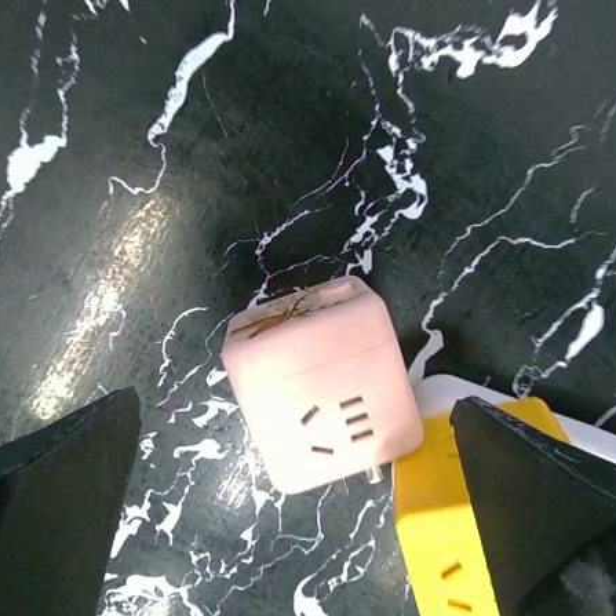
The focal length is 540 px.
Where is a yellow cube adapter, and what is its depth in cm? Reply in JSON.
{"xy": [437, 531], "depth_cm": 15.7}
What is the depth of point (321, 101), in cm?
20.6
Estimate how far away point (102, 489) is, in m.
0.12
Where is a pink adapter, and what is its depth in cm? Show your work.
Position in the image: (312, 358)
Edges: (241, 411), (401, 358)
Size in the image = √((401 - 241)² + (411 - 358)²) = 169 px
Actual size ≈ 5.5 cm
Depth = focal length × actual size / size in the image = 540 × 5.5 / 169 = 17.6 cm
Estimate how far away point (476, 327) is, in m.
0.23
